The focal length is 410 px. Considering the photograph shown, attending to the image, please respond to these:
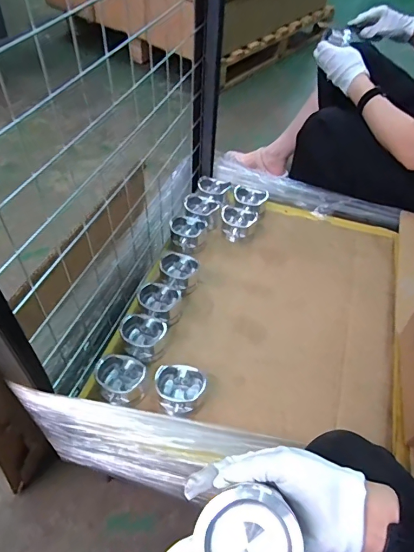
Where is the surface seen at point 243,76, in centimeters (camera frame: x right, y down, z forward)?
(17.6, -93.4, 205.6)

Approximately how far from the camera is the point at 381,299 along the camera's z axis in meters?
0.797

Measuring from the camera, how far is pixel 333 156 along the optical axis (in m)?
0.965

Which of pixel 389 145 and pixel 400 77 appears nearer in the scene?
pixel 389 145

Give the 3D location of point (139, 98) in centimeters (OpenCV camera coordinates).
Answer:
(-21.4, -56.6, 141.5)

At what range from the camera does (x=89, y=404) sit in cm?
49.8

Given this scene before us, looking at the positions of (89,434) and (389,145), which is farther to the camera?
(389,145)

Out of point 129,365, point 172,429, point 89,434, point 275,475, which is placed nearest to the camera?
point 275,475

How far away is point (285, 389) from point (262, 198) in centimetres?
46.9

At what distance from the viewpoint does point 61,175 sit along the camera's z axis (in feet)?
4.844

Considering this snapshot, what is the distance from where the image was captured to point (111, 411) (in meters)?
0.498

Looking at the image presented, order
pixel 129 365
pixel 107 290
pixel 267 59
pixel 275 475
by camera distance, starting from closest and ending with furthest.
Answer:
pixel 275 475 < pixel 129 365 < pixel 107 290 < pixel 267 59

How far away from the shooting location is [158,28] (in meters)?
1.357

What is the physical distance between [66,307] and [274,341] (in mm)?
352

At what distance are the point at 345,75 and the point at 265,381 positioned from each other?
0.728 m

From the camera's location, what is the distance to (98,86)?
4.806 feet

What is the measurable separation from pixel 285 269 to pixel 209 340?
236mm

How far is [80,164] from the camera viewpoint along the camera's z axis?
5.223ft

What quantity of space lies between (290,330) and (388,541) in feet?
1.523

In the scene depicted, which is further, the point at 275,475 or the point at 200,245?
the point at 200,245

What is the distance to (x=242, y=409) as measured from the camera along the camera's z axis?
636 mm

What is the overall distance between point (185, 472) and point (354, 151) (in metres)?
0.758

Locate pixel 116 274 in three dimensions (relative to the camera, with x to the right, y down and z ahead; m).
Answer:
(-0.154, 0.000, 0.714)
